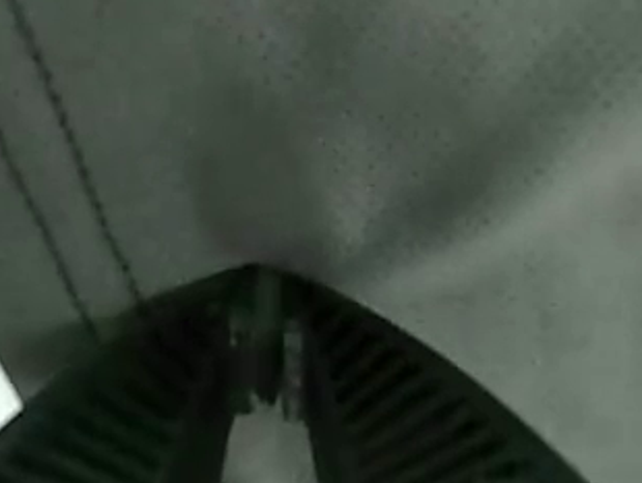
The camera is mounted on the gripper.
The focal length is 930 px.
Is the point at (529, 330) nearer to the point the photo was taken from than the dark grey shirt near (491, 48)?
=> no
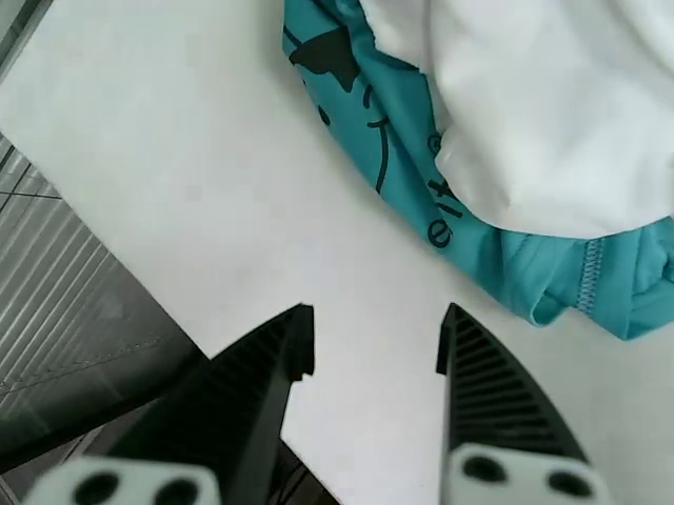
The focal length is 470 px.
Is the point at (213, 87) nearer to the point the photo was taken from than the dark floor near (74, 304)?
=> yes
